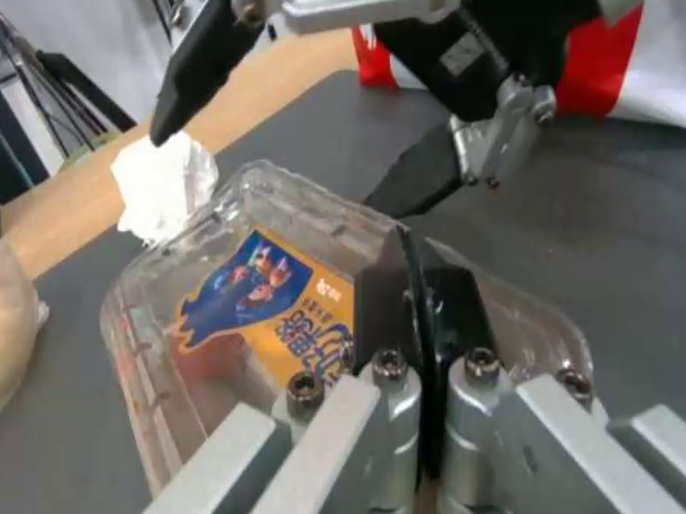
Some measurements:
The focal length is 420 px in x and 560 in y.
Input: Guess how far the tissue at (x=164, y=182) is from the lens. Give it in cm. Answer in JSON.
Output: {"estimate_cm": 28}
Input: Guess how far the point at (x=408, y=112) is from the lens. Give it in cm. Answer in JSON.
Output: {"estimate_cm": 33}
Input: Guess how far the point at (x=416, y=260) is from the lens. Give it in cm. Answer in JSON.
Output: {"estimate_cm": 13}
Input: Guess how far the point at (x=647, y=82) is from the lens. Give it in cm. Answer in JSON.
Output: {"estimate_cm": 19}
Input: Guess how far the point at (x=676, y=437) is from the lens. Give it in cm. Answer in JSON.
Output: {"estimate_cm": 7}
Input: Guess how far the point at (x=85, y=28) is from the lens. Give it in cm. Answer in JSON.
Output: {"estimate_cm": 249}
